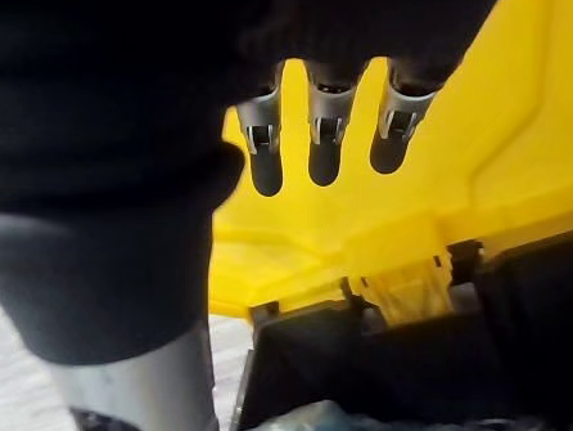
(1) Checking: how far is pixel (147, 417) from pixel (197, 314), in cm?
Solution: 2cm
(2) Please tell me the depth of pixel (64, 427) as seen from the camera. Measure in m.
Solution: 0.99m
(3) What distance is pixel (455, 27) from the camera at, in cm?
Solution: 8cm
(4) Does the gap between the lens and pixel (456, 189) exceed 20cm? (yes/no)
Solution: yes
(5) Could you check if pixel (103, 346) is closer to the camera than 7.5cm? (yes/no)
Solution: yes
